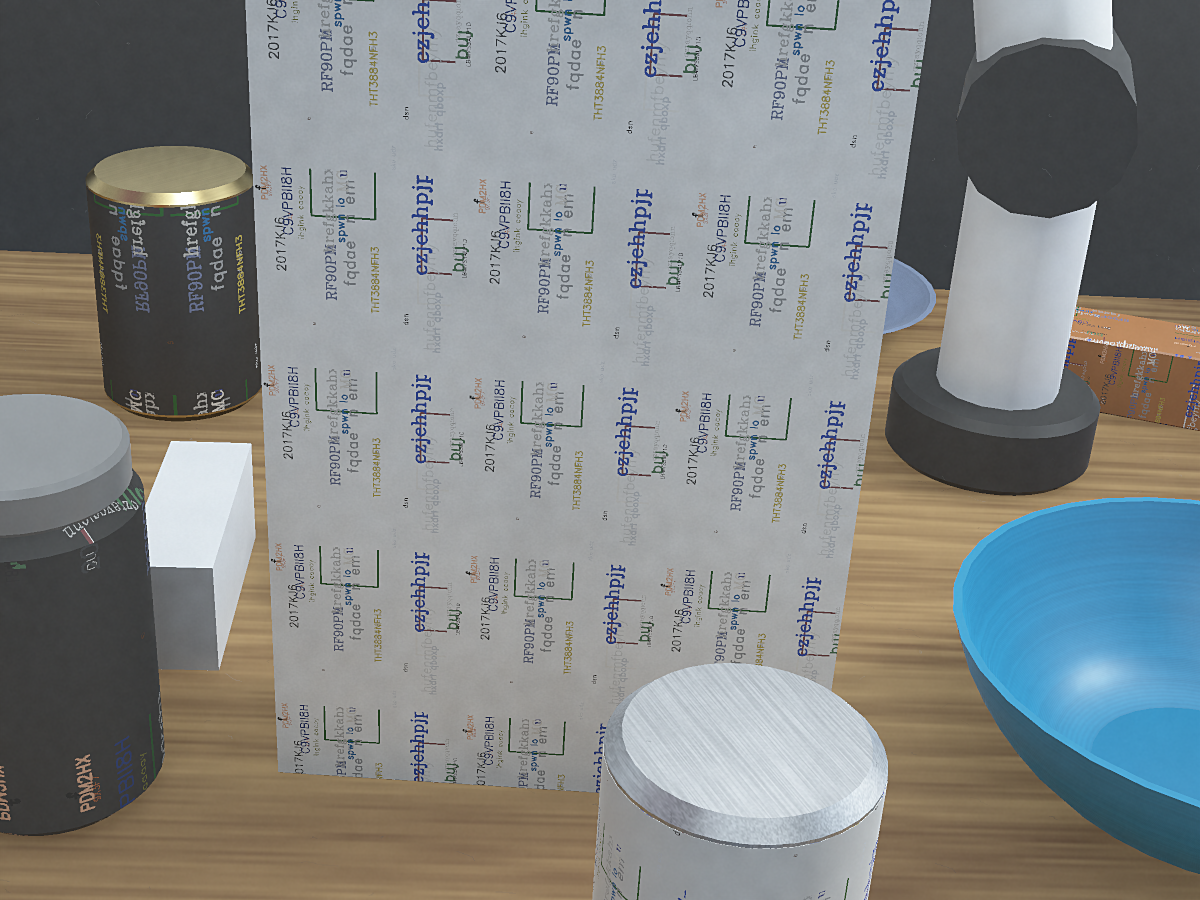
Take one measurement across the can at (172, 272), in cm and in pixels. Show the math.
Actual size ≈ 12.6 cm
Endpoints: (167, 146), (180, 420)
Size in pixels = √((180 - 167)² + (420 - 146)²) = 274 px
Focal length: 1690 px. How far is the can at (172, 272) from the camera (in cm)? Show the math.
Depth = focal length × actual size / size in pixels = 1690 × 12.6 / 274 = 77.7 cm
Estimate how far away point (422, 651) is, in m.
0.533
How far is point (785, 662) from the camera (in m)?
0.530
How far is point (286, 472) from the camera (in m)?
0.505
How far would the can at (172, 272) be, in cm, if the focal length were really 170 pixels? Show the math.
Depth = focal length × actual size / size in pixels = 170 × 12.6 / 274 = 7.8 cm
